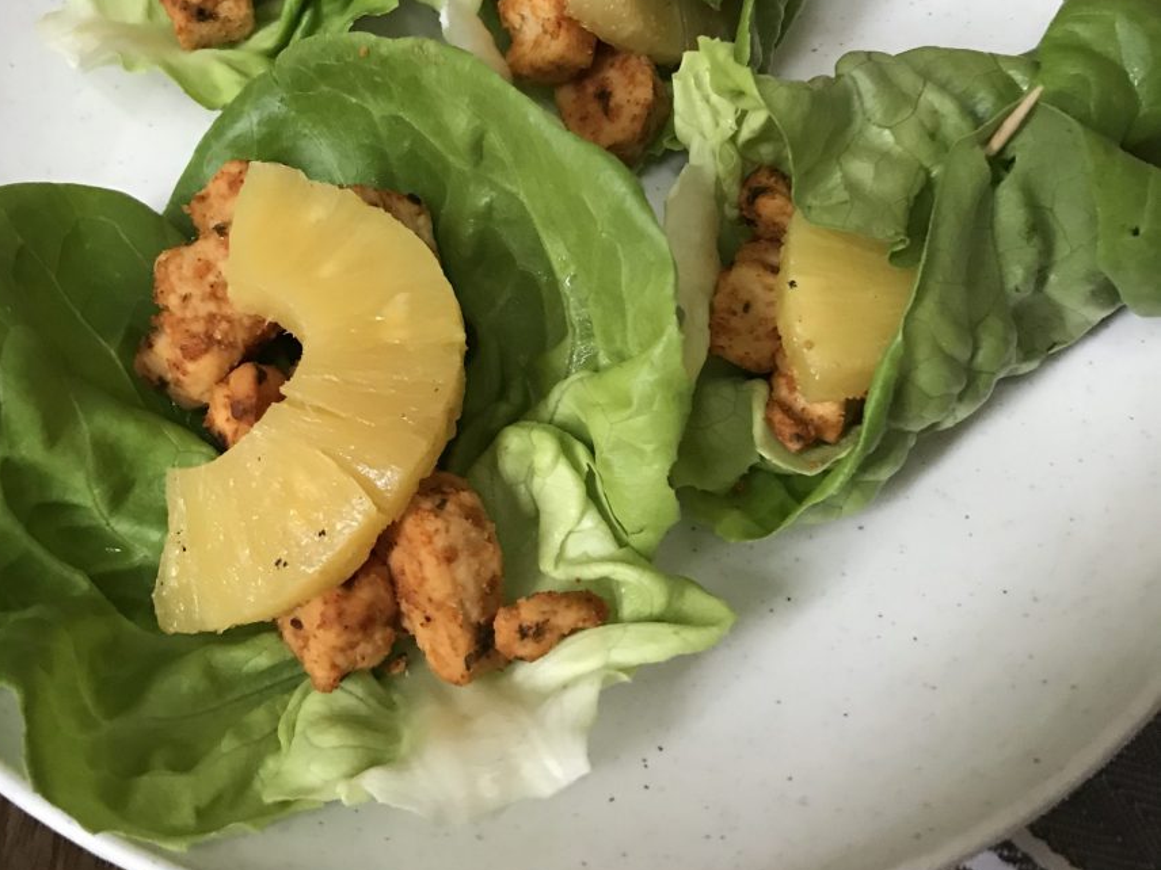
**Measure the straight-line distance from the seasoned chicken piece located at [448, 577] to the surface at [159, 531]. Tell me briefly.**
Somewhere around 60 millimetres.

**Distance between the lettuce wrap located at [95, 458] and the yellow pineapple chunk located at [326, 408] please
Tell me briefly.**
Estimated: 49 millimetres.

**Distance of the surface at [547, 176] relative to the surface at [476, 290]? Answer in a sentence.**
They're about 32 millimetres apart.

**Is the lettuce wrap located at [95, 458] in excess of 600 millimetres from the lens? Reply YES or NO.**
NO

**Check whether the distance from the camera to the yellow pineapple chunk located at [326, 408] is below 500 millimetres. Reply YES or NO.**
YES

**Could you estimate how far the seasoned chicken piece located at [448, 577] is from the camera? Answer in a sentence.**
The camera is 357 millimetres from the seasoned chicken piece located at [448, 577].

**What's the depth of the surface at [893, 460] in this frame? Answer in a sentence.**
Its depth is about 380 millimetres.

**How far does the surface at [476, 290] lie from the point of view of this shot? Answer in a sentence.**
The depth is 396 millimetres.

